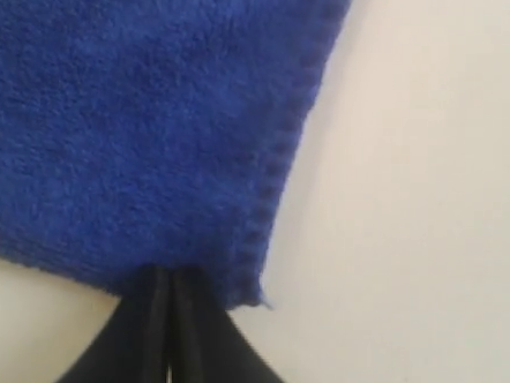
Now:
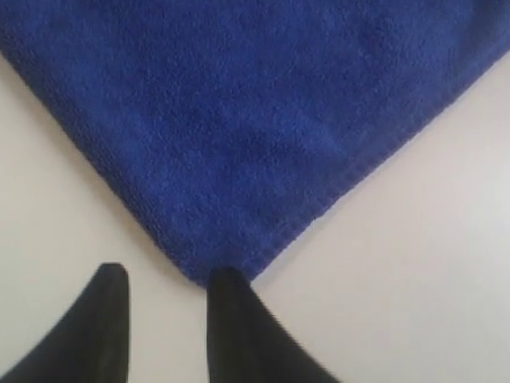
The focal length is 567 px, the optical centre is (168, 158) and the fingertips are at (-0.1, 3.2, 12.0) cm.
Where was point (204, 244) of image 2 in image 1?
[169, 256]
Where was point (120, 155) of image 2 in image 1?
out of view
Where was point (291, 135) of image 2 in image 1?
[198, 14]
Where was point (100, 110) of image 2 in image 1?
out of view
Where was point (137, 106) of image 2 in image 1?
out of view
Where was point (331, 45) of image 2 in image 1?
out of view
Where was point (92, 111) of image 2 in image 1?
out of view
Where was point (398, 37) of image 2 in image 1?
out of view
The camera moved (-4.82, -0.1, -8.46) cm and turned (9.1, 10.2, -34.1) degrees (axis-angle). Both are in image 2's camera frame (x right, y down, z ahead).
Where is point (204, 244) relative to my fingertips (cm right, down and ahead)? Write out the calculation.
Same point in image 1: (169, 256)
Lens distortion: small
Corrected for the turn = (169, 256) rotated by (-9.1, -10.2, 34.1) degrees = (-16, 303)
Shift in x = -16 - 204 = -220 px
Pixels from centre = -16 - 168 = -184 px
Depth = (focal length · move right - pixels from centre · move ahead) / shift = (567 · (-4.82) - (-184) · (-8.46)) / (-220) = (-2732.94 - 1556.64) / (-220) = -4289.58 / (-220) = 19.5 cm
Right of the camera = (x - centre x) · depth / focal length = (204 - 168) · 19.5 / 567 = 1.2 cm
Down from the camera = (y - centre y) · depth / focal length = (244 - 158) · 19.5 / 567 = 3.0 cm
From the fingertips = (right, down, depth) - fingertips = (1.2, 3.0, 19.5) - (-0.1, 3.2, 12.0) = (1.3, -0.2, 7.5) cm
Is that point where the fingertips would close? no
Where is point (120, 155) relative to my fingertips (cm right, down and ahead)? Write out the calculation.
Same point in image 1: out of view, so can't triangulate
Estimated depth ≈ 19.7 cm
Right of the camera = (x - centre x) · depth / focal length = (120 - 168) · 19.7 / 567 = -1.7 cm
Down from the camera = (y - centre y) · depth / focal length = (155 - 158) · 19.7 / 567 = -0.1 cm
From the fingertips = (right, down, depth) - fingertips = (-1.7, -0.1, 19.7) - (-0.1, 3.2, 12.0) = (-1.6, -3.3, 7.7) cm
Is that point where the fingertips would close? no
